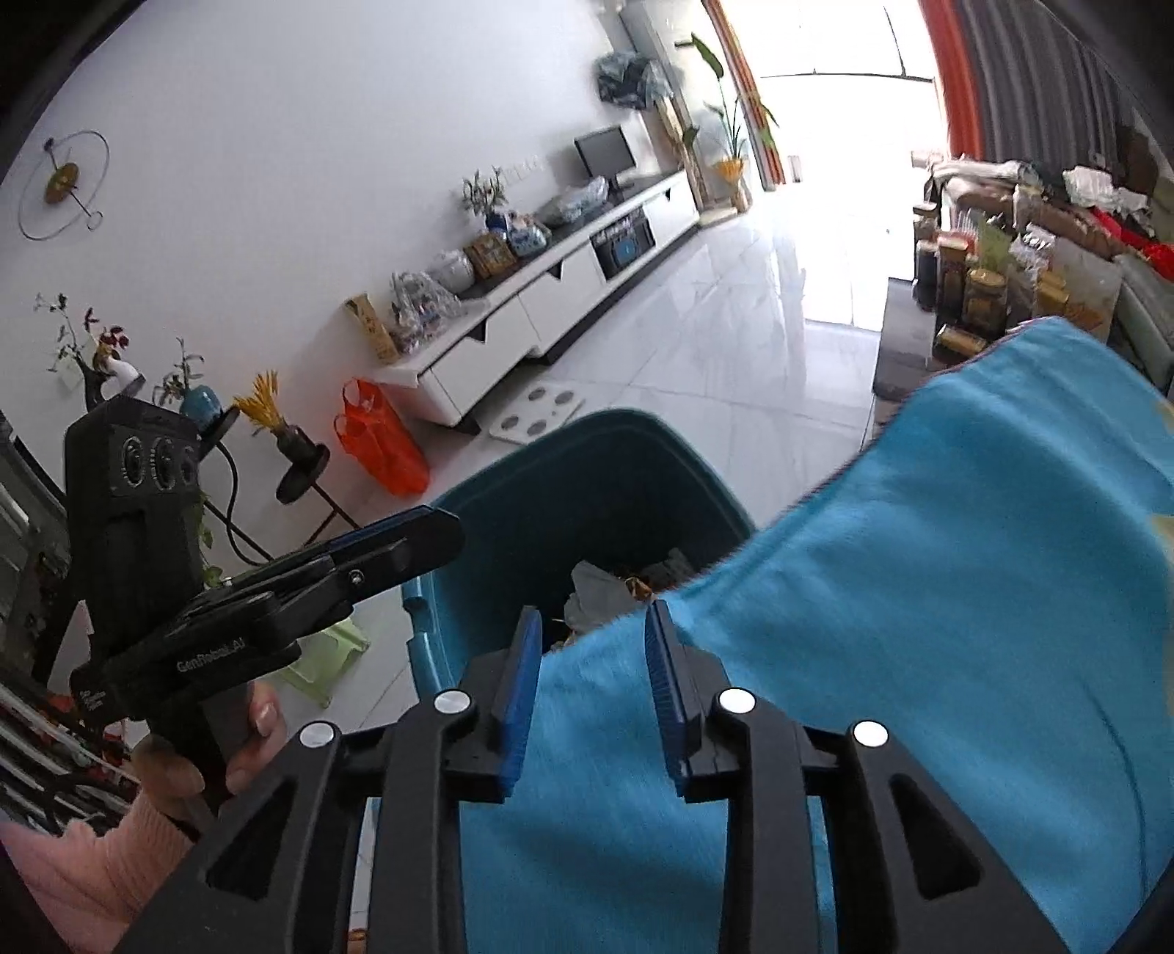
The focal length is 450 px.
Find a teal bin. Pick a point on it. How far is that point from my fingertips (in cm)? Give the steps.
Where the fingertips would meet: at (596, 633), depth ≈ 12.9 cm
Teal bin: at (609, 492), depth ≈ 34.7 cm
Forward = object depth - fingertip depth = 34.7 - 12.9 = 21.8 cm
Right of the fingertips ≈ 1.2 cm
Down from the fingertips ≈ -5.0 cm
Total distance = sqrt(forward^2 + right^2 + down^2) = sqrt(21.8^2 + 1.2^2 + (-5.0)^2) = 22.4 cm
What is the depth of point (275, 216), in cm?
97.2
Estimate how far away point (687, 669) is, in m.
0.09
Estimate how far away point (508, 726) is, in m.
0.07
